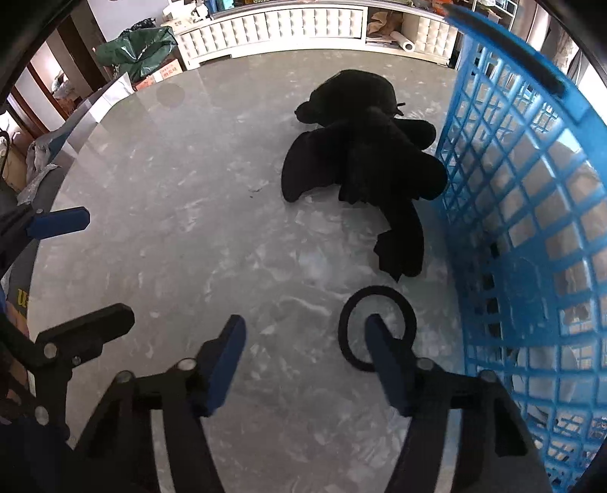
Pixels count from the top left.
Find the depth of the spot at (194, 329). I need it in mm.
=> Close to 125mm.
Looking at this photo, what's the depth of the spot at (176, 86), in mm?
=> Close to 239mm.
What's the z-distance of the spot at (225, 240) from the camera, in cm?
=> Around 14.3cm.
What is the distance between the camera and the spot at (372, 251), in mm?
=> I'd estimate 133mm.
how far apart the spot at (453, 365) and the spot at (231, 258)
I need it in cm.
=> Just about 15.0cm.
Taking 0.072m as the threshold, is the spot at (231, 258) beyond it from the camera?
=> yes
